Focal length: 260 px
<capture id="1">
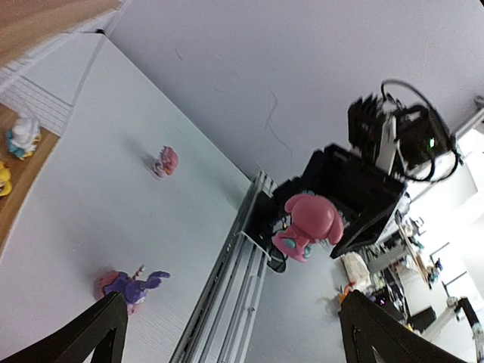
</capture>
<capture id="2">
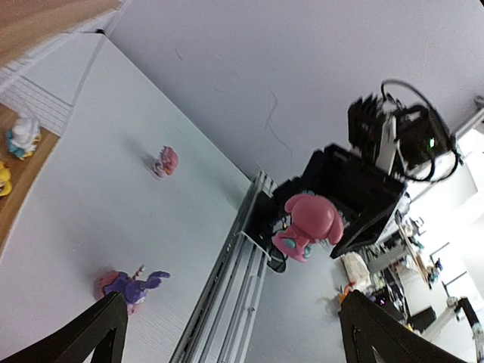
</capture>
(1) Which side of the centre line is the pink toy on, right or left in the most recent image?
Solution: right
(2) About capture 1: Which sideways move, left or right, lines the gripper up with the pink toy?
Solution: right
